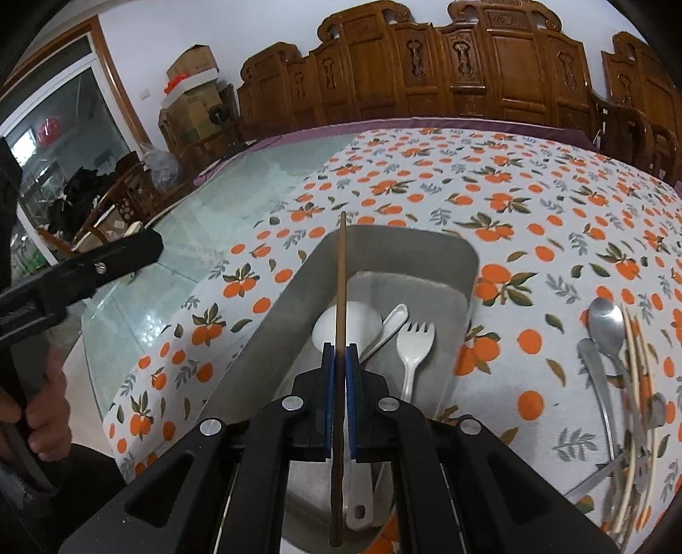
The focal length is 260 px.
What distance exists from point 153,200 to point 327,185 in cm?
125.3

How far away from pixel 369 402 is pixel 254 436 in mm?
40

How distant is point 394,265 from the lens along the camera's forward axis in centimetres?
22.6

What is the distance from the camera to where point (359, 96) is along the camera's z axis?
1.082m

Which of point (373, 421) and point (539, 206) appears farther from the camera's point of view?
point (539, 206)

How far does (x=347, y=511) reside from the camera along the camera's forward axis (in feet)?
0.360

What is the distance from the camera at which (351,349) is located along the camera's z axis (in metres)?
0.116

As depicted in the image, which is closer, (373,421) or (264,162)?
(373,421)

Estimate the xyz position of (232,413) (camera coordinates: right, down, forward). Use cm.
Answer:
(-7.2, 8.5, 15.2)

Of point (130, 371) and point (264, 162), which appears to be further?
point (264, 162)

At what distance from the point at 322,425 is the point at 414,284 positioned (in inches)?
6.60

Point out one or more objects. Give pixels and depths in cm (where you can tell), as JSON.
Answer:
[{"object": "metal spoon", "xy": [605, 324]}, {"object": "white fork", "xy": [414, 341], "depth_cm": 16.5}, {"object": "metal tray", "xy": [426, 243], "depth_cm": 19.1}, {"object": "brown chopstick", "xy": [341, 277]}, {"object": "white spoon", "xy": [358, 320], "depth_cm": 18.8}]

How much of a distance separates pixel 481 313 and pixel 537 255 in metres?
0.096

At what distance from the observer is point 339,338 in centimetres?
13.0

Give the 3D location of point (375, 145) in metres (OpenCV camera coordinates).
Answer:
(0.076, -0.299, 0.491)

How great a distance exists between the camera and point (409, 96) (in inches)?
37.63

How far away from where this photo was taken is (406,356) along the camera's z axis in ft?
0.523

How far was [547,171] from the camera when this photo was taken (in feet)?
0.937
